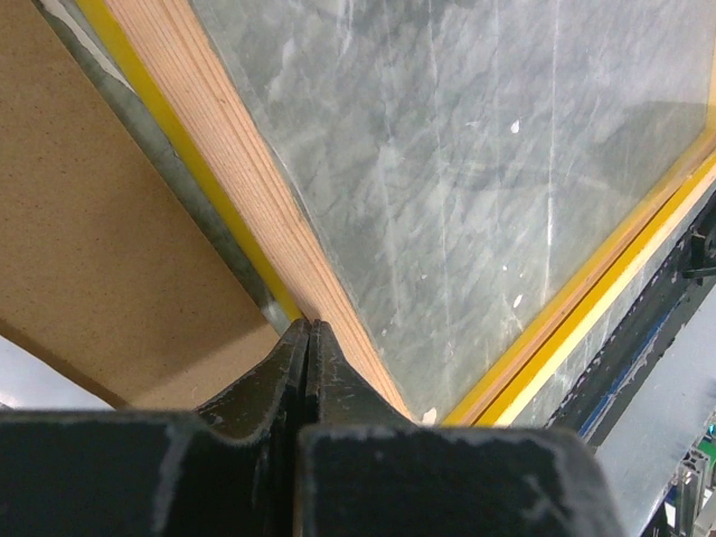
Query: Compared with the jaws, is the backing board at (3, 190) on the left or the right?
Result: Left
